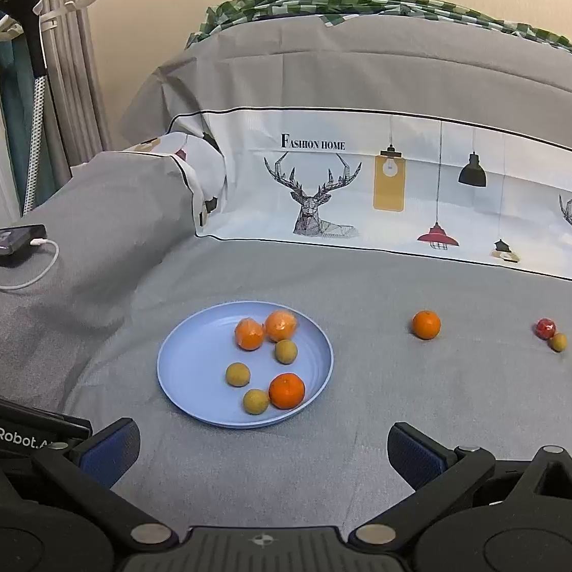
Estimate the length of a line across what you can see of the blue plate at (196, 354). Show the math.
True size ≈ 19.9 cm
Edges: (157, 364), (332, 364)
Size in pixels = 332 - 157 = 175 px
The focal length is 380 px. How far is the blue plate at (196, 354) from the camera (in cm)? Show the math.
Distance = focal length · true size / size in pixels = 380 · 19.9 / 175 = 43.2 cm
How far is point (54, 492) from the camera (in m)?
0.071
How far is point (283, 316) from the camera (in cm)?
46.4
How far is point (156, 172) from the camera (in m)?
0.569
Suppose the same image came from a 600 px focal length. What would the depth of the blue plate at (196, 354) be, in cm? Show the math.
Distance = focal length · true size / size in pixels = 600 · 19.9 / 175 = 68.2 cm
